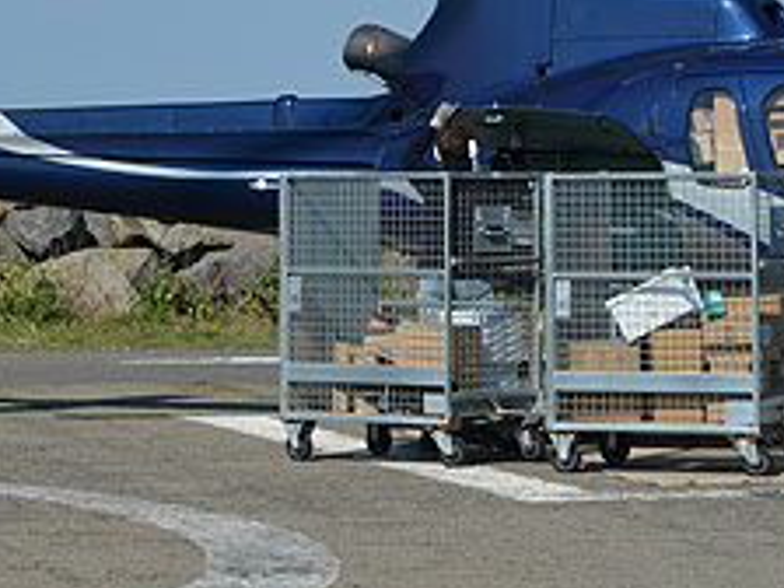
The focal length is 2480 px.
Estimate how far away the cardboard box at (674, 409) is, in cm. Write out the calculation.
Opposite edges: (649, 409), (705, 410)
Actual size ≈ 32.5 cm
Size in pixels = sqrt((705 - 649)^2 + (410 - 409)^2) = 56 px
Distance = focal length * actual size / size in pixels = 2480 * 32.5 / 56 = 1439.3 cm
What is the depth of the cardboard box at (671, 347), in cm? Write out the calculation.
Opposite edges: (645, 351), (704, 351)
Actual size ≈ 34.3 cm
Size in pixels = 704 - 645 = 59 px
Distance = focal length * actual size / size in pixels = 2480 * 34.3 / 59 = 1441.8 cm
